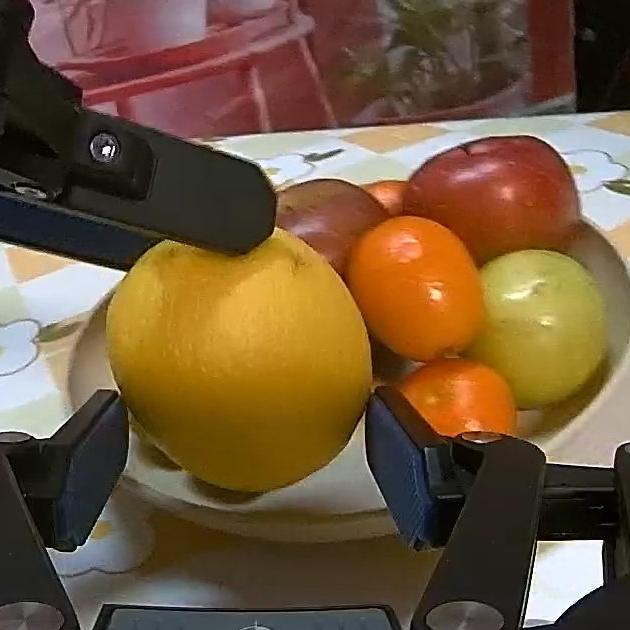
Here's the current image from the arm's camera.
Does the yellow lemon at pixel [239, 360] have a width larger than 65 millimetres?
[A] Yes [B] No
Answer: B
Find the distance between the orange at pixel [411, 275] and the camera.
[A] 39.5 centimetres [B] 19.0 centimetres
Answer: B
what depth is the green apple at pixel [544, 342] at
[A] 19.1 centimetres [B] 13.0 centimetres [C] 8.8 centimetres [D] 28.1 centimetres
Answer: A
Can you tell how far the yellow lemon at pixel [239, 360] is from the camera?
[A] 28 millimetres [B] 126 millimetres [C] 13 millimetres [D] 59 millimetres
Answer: B
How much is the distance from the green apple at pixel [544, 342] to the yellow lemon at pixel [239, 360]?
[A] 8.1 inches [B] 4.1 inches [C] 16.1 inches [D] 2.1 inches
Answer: B
